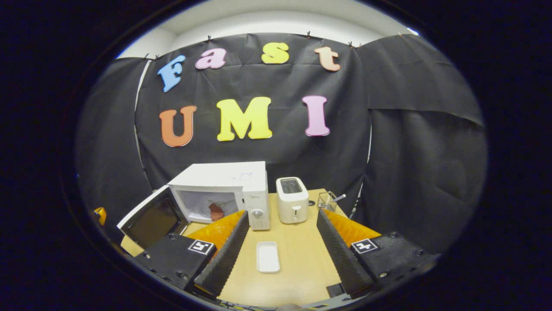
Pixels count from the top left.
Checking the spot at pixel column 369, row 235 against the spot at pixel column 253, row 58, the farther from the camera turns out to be the spot at pixel column 253, row 58.
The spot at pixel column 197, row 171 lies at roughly 22 inches from the camera.
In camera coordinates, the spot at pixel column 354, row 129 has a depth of 35 inches.
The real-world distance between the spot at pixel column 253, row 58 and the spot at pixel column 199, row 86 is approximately 17 inches.
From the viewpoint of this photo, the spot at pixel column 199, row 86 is 28 inches away.
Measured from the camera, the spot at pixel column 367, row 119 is 34 inches away.
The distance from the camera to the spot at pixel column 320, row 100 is 32 inches.
